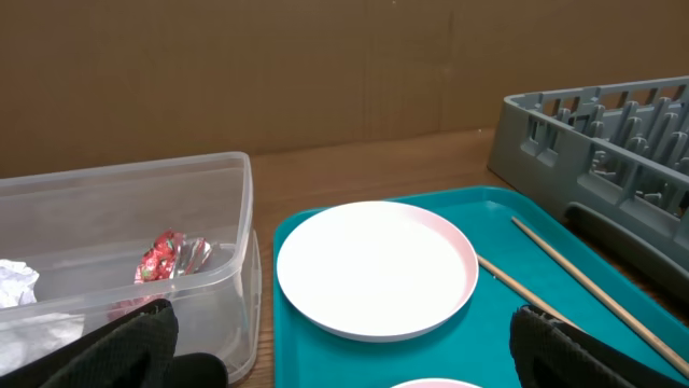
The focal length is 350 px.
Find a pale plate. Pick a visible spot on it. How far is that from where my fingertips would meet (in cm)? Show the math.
Where the fingertips would meet: at (342, 319), depth ≈ 9.5 cm
Pale plate: at (379, 262), depth ≈ 34.6 cm
Forward = object depth - fingertip depth = 34.6 - 9.5 = 25.1 cm
Right of the fingertips ≈ 3.4 cm
Down from the fingertips ≈ 3.2 cm
Distance = sqrt(forward^2 + right^2 + down^2) = sqrt(25.1^2 + 3.4^2 + 3.2^2) = 25.5 cm
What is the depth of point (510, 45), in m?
0.597
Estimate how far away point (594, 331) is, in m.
0.271
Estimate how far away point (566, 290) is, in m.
0.308
